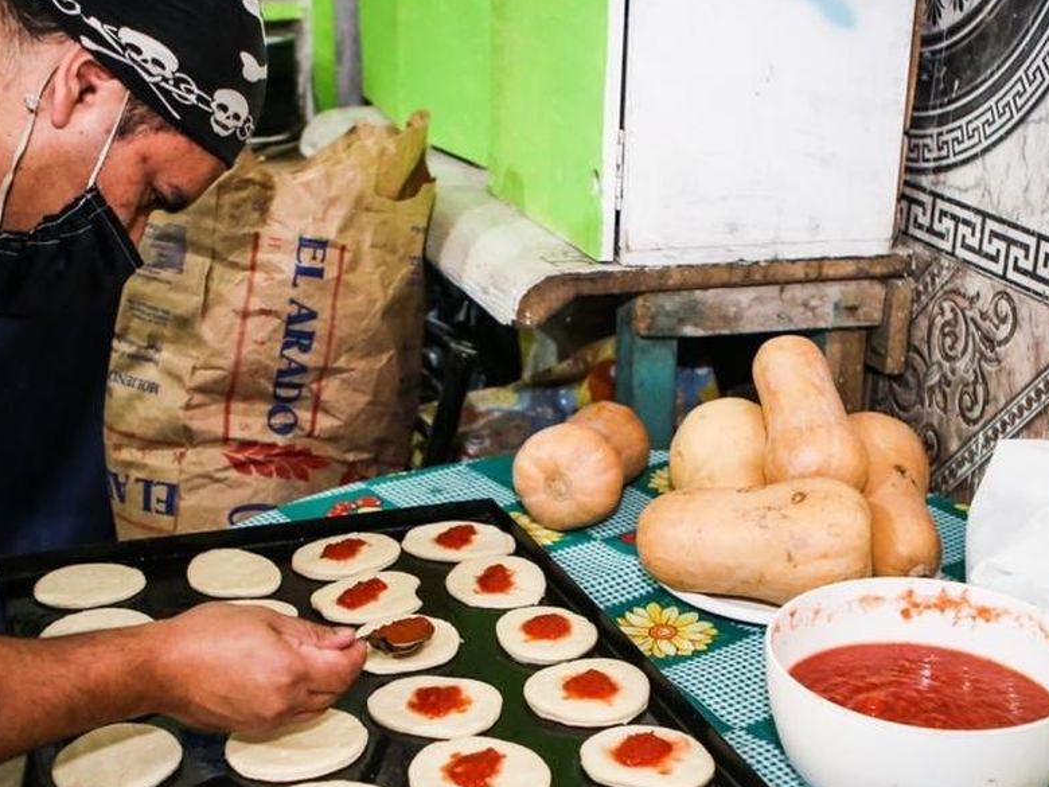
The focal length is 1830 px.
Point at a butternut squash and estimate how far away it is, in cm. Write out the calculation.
Pixel: (756, 538)
Opposite edges: (639, 545), (868, 533)
Size in pixels = √((868 - 639)² + (545 - 533)²) = 229 px
Real size ≈ 17.4 cm
Distance from the camera = focal length · real size / size in pixels = 1830 · 17.4 / 229 = 139.0 cm
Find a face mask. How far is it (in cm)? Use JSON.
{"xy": [46, 245], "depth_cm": 130.9}
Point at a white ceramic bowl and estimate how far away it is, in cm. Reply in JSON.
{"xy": [913, 751], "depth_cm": 112.5}
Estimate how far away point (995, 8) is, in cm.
164.3
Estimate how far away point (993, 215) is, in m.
1.665
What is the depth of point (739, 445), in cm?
151.4
